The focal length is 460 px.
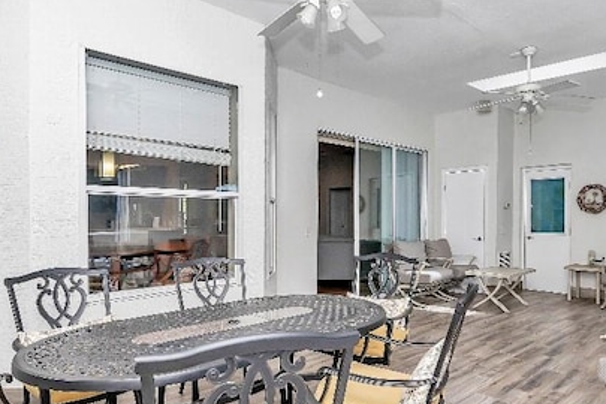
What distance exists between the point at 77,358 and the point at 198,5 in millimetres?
3349

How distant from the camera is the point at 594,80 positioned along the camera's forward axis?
6.01 meters

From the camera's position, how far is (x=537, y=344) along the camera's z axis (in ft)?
14.5

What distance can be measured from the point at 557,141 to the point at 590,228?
5.03 ft

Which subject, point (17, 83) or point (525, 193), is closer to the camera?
point (17, 83)

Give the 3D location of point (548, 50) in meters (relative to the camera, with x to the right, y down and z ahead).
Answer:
(2.73, -1.68, 4.97)

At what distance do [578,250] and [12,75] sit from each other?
762 cm

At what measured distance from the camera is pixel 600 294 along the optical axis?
21.9ft

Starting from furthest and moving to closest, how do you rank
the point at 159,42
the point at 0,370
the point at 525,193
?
the point at 525,193
the point at 159,42
the point at 0,370

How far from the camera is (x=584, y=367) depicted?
12.2 feet

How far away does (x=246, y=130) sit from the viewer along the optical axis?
4.59 m

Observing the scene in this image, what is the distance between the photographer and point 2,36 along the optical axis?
136 inches

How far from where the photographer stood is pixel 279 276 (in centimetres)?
585

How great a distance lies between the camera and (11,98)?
11.2ft

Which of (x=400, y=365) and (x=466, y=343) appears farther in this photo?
(x=466, y=343)

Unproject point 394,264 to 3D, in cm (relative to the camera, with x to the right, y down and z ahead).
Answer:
(80, 54, 395)

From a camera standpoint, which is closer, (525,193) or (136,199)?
(136,199)

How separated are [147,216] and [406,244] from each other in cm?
428

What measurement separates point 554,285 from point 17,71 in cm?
766

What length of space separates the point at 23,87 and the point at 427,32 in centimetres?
354

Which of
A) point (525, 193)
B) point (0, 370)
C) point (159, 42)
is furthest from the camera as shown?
point (525, 193)

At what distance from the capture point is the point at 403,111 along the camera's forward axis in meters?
7.77

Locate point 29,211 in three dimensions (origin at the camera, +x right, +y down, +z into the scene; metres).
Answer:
(-1.87, 0.07, 3.39)
